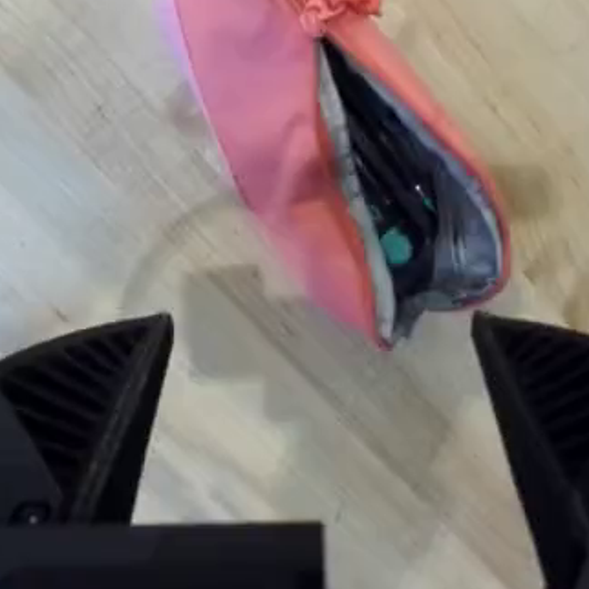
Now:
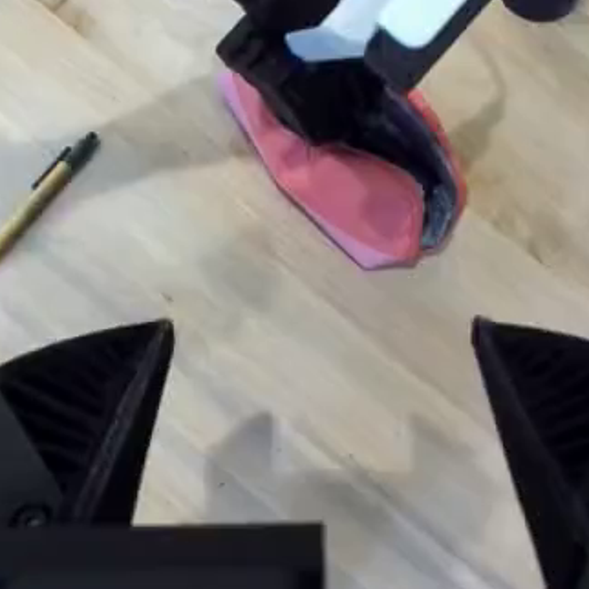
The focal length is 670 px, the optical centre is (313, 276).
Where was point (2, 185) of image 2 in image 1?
out of view
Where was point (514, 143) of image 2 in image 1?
[587, 151]
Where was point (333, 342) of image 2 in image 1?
[274, 400]
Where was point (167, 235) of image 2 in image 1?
[63, 227]
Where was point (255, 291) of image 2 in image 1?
[178, 321]
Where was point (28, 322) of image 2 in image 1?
out of view
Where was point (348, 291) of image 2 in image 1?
[305, 336]
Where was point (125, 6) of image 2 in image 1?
out of view
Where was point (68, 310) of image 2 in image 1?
out of view
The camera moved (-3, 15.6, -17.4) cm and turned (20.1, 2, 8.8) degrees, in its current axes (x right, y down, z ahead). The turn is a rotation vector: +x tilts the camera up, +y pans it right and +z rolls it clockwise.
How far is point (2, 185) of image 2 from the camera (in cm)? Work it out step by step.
Same point in image 1: out of view, so can't triangulate
Depth by eye ~ 52.1 cm
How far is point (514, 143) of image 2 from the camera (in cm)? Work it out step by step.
Same point in image 1: (587, 151)
Lens distortion: small
With the camera's turn undone = (587, 151) rotated by (-20.1, -2, -8.8) degrees = (553, 350)
Shift in y = 350 - 143 = 207 px
Pixels from centre = 350 - 276 = 74 px
Depth = (focal length * move down - pixels from centre * move ahead) / shift = (670 * 15.6 - 74 * (-17.4)) / 207 = (10452 - (-1287.6)) / 207 = 11739.6 / 207 = 56.7 cm
